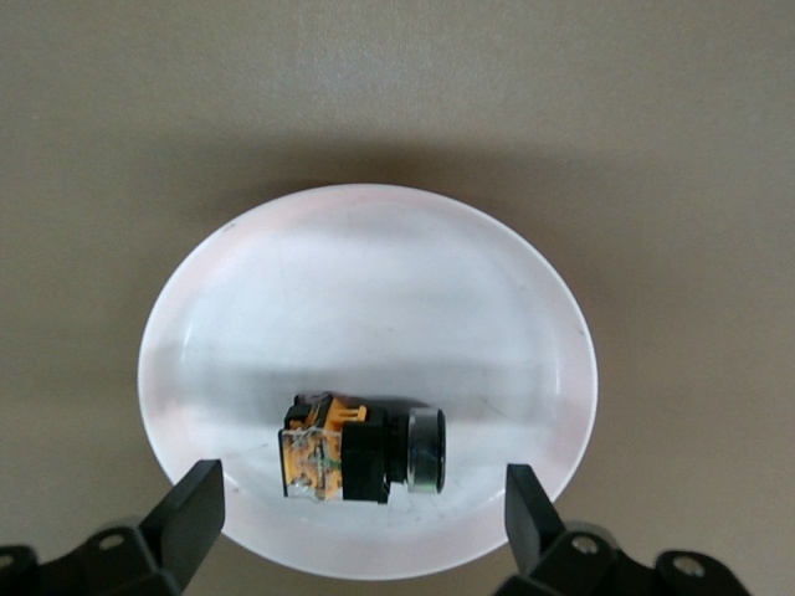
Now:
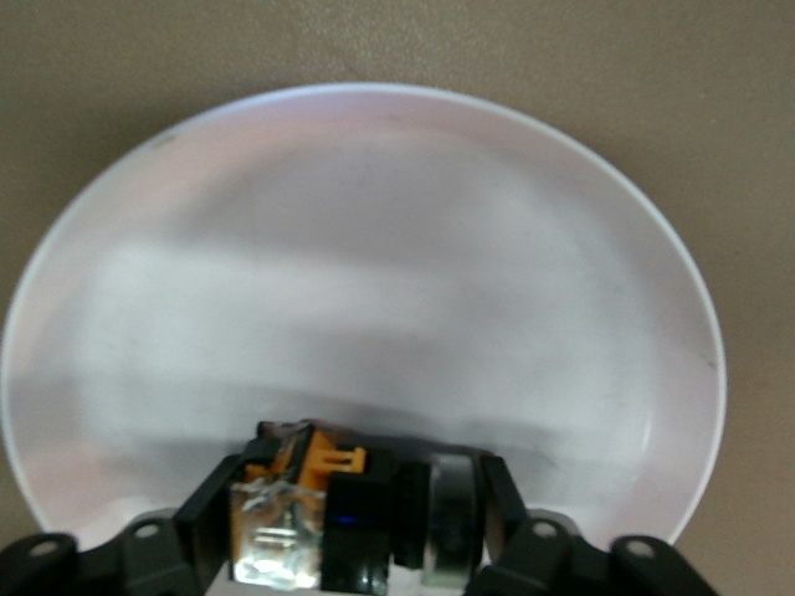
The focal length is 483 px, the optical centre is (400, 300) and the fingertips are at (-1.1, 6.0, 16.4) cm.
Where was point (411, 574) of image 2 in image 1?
[402, 486]
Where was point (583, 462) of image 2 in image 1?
[515, 402]
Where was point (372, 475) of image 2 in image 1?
[370, 422]
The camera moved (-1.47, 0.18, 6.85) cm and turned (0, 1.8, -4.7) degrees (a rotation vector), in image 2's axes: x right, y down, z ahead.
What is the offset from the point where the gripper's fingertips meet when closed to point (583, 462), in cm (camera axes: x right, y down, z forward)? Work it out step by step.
In image 1: (515, 402)
Lens distortion: small
Corrected for the turn = (515, 402) rotated by (0, -1.8, 4.7) degrees = (490, 410)
Disparity in x = 490 − 583 = -93 px
Pixels from centre = 490 − 400 = 90 px
Depth = (focal length × move right − pixels from centre × move ahead) ÷ disparity = (483 × (-1.47) − 90 × 6.85) ÷ (-93) = (-710.01 − 616.5) ÷ (-93) = -1326.51 ÷ (-93) = 14.3 cm
Right of the camera = (x − centre x) × depth ÷ focal length = (583 − 400) × 14.3 ÷ 483 = 5.4 cm
Down from the camera = (y − centre y) × depth ÷ focal length = (462 − 300) × 14.3 ÷ 483 = 4.8 cm
Offset = (right, down, depth) − fingertips = (5.4, 4.8, 14.3) − (-1.1, 6.0, 16.4) = (6.5, -1.2, -2.1) cm
Would the fingertips close on that exact spot? no
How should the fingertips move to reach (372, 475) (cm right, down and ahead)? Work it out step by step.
In image 1: (370, 422)
Lens distortion: small
Corrected for the turn = (370, 422) rotated by (0, -1.8, 4.7) degrees = (345, 419)
Disparity in y = 419 − 475 = -56 px
Pixels from centre = 419 − 300 = 119 px
Depth = (focal length × move down − pixels from centre × move ahead) ÷ disparity = (483 × 0.18 − 119 × 6.85) ÷ (-56) = (86.94 − 815.15) ÷ (-56) = -728.21 ÷ (-56) = 13.0 cm
Right of the camera = (x − centre x) × depth ÷ focal length = (372 − 400) × 13.0 ÷ 483 = -0.8 cm
Down from the camera = (y − centre y) × depth ÷ focal length = (475 − 300) × 13.0 ÷ 483 = 4.7 cm
Offset = (right, down, depth) − fingertips = (-0.8, 4.7, 13.0) − (-1.1, 6.0, 16.4) = (0.3, -1.3, -3.4) cm
Would the fingertips close on that exact spot? maybe
